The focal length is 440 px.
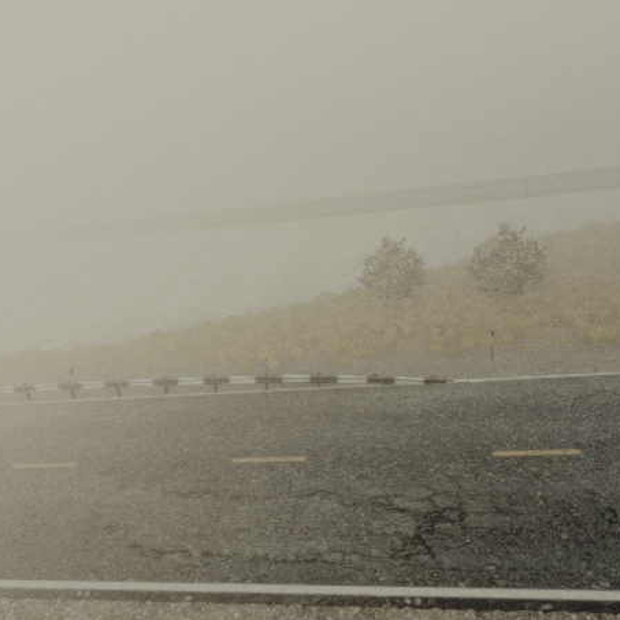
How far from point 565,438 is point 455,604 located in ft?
19.3

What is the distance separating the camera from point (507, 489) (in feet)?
38.2

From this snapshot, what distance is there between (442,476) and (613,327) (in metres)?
11.3

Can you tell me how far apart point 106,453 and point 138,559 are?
439 centimetres

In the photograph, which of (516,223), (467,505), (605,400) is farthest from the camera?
(516,223)

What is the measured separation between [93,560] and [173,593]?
2.41 m

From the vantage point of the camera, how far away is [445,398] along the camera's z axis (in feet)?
49.6

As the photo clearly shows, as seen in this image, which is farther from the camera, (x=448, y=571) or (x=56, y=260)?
(x=56, y=260)

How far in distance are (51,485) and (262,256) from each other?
2325cm

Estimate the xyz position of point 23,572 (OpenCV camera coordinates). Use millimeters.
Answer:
(-7042, 6388, 10980)

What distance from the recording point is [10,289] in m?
35.0

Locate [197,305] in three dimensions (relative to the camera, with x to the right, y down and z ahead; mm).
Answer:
(-6921, -357, 26583)

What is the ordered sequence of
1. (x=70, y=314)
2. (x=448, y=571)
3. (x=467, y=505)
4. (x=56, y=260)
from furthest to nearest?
(x=56, y=260) > (x=70, y=314) > (x=467, y=505) > (x=448, y=571)

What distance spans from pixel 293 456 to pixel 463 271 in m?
16.1

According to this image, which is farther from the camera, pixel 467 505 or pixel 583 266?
pixel 583 266

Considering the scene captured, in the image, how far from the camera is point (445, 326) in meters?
18.9

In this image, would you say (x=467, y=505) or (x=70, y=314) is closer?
(x=467, y=505)

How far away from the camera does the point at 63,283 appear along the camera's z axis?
34664 millimetres

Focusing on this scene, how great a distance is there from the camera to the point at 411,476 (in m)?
12.3

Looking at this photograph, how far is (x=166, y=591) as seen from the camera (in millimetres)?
10277
